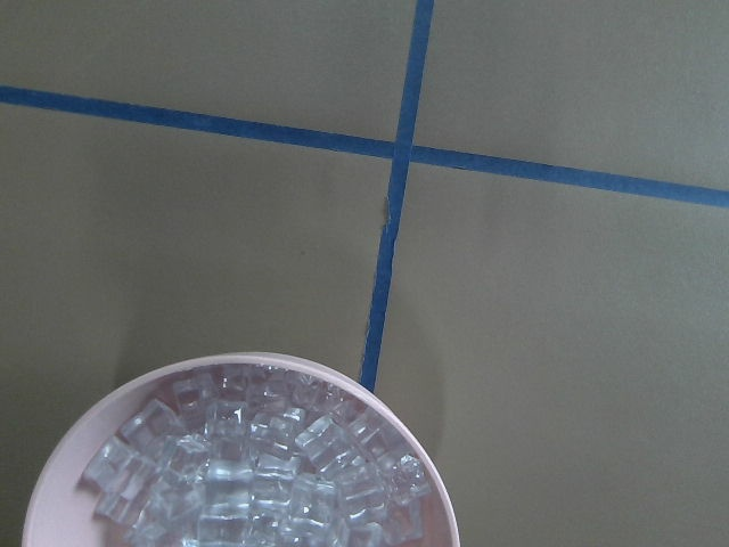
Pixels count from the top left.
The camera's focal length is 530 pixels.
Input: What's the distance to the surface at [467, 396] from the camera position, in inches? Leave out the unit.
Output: 13.2
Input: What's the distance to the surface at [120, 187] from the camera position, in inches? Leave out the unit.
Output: 12.6
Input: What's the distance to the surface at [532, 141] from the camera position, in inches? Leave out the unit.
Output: 12.6
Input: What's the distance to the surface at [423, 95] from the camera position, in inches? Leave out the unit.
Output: 12.5
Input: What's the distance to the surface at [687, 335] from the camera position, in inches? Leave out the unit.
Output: 13.2
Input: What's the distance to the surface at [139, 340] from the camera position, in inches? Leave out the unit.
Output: 13.0
